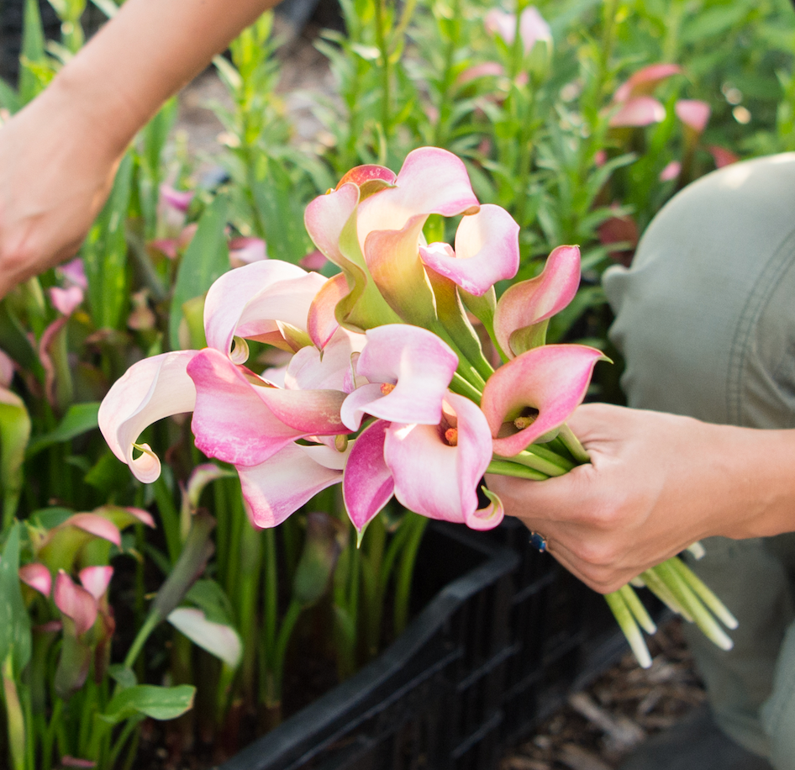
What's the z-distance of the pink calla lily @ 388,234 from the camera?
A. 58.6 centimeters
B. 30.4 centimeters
A
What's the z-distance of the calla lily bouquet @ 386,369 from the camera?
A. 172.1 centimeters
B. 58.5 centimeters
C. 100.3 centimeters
B
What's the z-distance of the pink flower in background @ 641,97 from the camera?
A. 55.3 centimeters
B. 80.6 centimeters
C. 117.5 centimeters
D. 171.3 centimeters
C
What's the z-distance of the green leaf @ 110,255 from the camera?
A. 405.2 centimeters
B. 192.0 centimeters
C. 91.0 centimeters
C
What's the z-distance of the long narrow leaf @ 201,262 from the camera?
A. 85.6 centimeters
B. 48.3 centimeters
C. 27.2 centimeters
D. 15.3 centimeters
A
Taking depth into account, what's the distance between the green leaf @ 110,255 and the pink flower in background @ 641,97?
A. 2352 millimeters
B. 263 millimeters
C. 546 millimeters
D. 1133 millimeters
C
